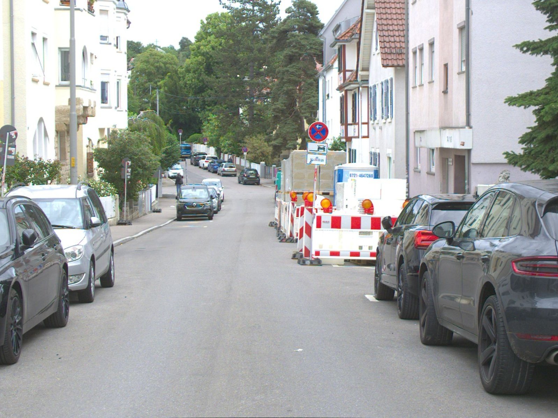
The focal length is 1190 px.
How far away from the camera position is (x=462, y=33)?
3336 cm

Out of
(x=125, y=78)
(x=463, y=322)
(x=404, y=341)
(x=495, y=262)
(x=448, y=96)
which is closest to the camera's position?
(x=495, y=262)

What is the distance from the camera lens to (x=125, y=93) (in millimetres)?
61520

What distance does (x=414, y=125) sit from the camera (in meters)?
46.5

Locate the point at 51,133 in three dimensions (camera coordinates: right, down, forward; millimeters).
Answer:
(-8574, -2837, 44936)

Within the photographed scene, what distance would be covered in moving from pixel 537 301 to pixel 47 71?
3707 cm

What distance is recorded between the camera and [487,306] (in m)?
9.55

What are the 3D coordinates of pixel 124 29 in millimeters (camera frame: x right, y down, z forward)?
(-7944, -9218, 61365)

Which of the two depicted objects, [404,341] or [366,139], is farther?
[366,139]

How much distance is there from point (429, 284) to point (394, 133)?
126 feet

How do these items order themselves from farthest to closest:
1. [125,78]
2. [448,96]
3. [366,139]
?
[366,139] → [125,78] → [448,96]

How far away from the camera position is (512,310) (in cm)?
864

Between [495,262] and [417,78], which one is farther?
[417,78]

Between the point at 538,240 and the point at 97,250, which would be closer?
the point at 538,240

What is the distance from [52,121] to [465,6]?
720 inches

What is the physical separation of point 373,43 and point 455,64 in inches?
816

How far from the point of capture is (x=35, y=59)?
4146cm

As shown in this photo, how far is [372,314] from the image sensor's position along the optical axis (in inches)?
594

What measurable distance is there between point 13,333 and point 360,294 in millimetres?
8681

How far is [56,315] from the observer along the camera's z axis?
12.0m

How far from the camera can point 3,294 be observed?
386 inches

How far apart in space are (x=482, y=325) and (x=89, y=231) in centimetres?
775

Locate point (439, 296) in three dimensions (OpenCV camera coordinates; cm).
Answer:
(155, 84, 1151)
